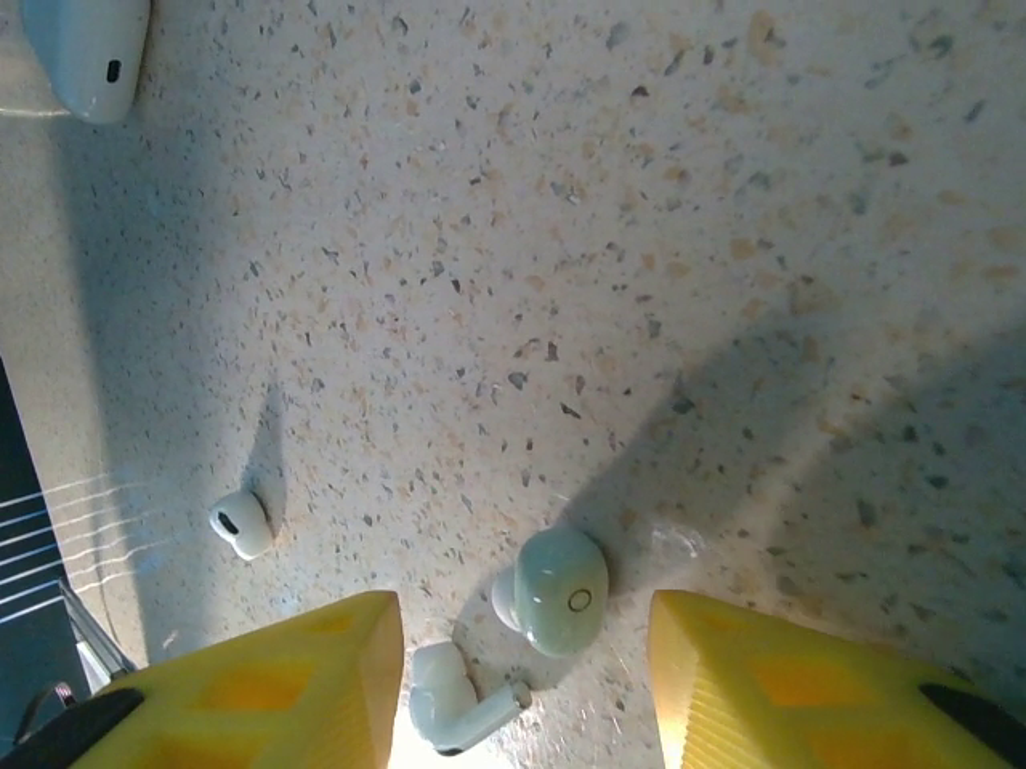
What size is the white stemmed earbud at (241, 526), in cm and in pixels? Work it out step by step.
Actual size ≈ 2.2 cm
Endpoints: (226, 496), (256, 556)
Size in pixels = sqrt((256 - 226)^2 + (556 - 496)^2) = 67 px
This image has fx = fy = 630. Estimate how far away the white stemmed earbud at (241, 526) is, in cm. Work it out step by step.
Depth = focal length * actual size / size in pixels = 630 * 2.2 / 67 = 20.7 cm
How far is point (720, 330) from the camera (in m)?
0.08
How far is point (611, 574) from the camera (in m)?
0.11
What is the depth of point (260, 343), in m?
0.18
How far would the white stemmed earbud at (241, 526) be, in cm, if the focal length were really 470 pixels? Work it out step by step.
Depth = focal length * actual size / size in pixels = 470 * 2.2 / 67 = 15.4 cm
